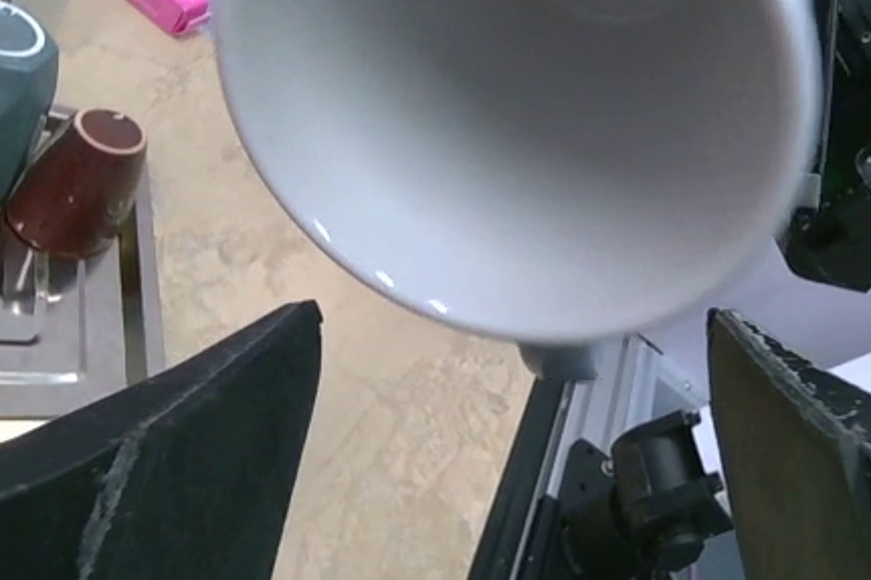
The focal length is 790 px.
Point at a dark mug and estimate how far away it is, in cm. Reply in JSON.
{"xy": [67, 207], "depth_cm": 48.0}
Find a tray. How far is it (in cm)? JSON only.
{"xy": [13, 336], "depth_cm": 44.6}
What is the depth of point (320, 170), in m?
0.10
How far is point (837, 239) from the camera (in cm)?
31.7
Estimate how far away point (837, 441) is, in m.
0.08
